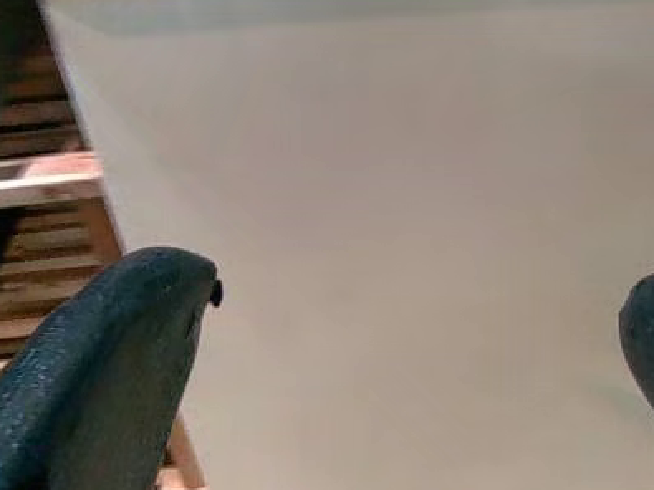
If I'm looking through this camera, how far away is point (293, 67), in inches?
Approx. 12.3in.
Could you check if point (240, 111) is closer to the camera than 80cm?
Yes.
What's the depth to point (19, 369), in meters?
Approx. 0.068m.
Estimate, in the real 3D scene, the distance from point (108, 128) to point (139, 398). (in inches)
Approx. 10.7in.
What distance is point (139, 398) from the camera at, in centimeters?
Approx. 8.1cm.
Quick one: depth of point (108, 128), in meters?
Approx. 0.330m.
